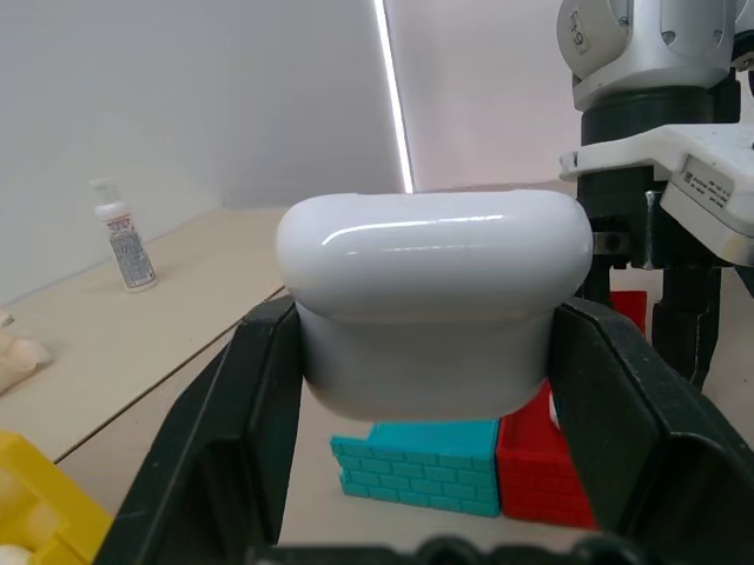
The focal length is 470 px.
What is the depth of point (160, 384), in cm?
33.6
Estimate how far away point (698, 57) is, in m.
0.16
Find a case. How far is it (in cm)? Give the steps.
Pixel: (432, 299)
Edges: (297, 309), (562, 303)
Apparent span = sqrt((562 - 297)^2 + (309 - 303)^2) = 265 px
True span ≈ 4.7 cm
Distance = focal length * true span / apparent span = 470 * 4.7 / 265 = 8.3 cm
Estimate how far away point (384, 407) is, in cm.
9.3
